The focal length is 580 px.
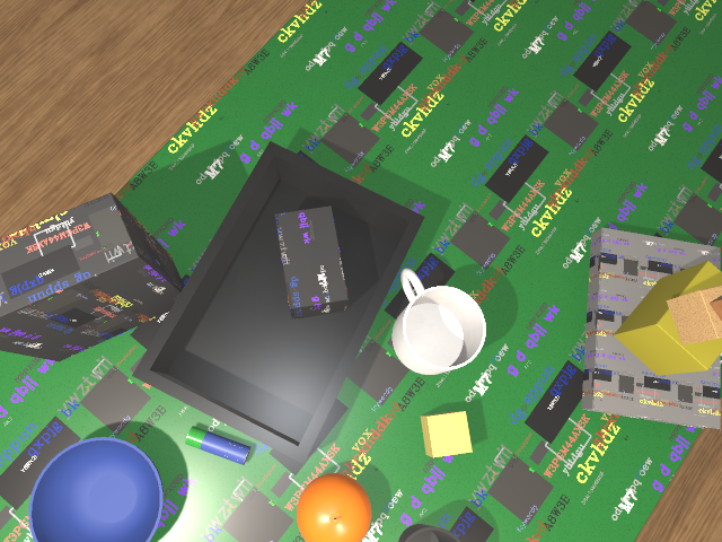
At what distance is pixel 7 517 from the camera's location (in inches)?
24.81

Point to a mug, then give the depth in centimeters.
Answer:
(437, 328), 70.9 centimeters

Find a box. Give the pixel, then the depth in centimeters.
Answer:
(81, 280), 48.5 centimeters

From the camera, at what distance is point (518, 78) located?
0.803m

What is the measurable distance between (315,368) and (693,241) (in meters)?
0.522

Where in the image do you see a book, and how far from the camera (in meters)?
[610, 305], 0.704 meters

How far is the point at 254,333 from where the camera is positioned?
69.2cm

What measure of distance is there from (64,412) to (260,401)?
0.220 m

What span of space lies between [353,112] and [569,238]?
328mm

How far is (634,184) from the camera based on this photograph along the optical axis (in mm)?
778

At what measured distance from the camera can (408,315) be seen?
2.330 ft

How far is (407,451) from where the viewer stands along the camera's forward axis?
677 millimetres

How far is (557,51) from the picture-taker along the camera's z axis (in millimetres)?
818

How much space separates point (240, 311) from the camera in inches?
27.46

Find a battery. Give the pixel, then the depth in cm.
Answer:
(218, 445), 64.3 cm

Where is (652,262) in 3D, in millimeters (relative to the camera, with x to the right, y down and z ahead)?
(362, -11, 721)

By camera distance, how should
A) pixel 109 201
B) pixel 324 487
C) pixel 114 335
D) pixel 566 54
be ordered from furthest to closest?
pixel 566 54
pixel 114 335
pixel 324 487
pixel 109 201

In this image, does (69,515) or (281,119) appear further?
(281,119)

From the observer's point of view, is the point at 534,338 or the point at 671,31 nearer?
the point at 534,338

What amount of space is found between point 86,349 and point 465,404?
450 mm

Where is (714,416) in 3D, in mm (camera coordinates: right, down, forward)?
(415, 170, 682)
